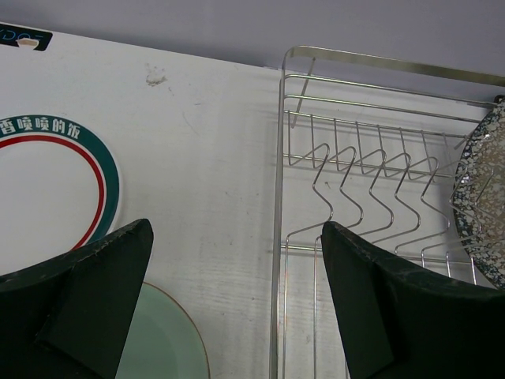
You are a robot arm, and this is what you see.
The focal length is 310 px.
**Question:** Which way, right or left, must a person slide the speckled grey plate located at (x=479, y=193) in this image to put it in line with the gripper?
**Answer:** left

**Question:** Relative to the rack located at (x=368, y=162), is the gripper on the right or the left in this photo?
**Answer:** left

